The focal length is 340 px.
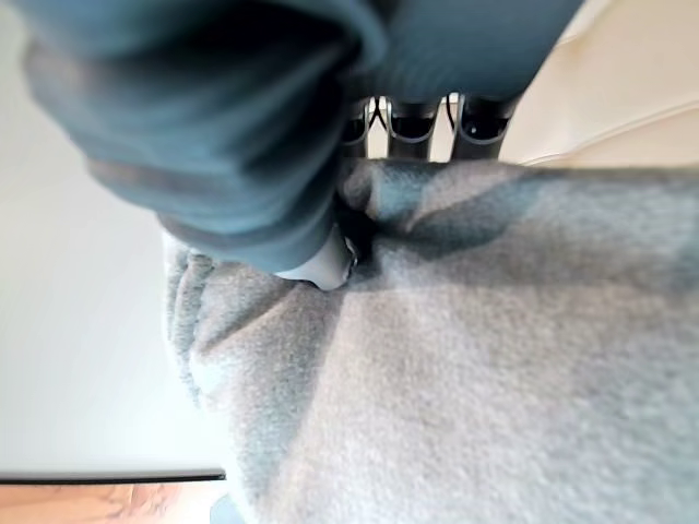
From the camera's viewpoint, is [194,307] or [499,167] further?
[194,307]

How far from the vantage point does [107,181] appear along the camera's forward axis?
0.193ft

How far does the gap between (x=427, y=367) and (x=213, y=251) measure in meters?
0.057

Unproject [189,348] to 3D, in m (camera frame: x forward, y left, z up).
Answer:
(0.115, 0.048, -0.023)

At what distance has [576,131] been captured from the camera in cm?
58.8

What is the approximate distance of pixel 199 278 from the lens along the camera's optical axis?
4.42 inches

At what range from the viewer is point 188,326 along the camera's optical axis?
0.115 m

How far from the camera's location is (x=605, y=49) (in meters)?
0.531

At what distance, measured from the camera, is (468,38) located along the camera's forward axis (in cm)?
6.4

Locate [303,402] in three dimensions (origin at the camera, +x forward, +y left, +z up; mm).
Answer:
(97, 8, -35)

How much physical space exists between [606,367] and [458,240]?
1.60 inches

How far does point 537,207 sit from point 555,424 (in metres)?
0.046

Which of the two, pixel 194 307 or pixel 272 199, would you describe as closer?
pixel 272 199

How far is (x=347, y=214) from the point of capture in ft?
0.341

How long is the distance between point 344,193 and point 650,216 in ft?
0.232

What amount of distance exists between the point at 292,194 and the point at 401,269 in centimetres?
4.2

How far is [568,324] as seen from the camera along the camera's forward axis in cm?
7.3

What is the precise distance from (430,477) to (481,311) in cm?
4.0

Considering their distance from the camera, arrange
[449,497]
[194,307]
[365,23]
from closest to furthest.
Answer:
[365,23] < [449,497] < [194,307]

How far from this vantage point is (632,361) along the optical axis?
6.5 cm

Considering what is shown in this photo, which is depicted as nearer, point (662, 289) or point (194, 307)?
point (662, 289)

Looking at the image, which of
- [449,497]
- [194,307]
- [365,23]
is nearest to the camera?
[365,23]

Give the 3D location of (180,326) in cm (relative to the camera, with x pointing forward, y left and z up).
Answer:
(11.5, 5.1, -1.6)
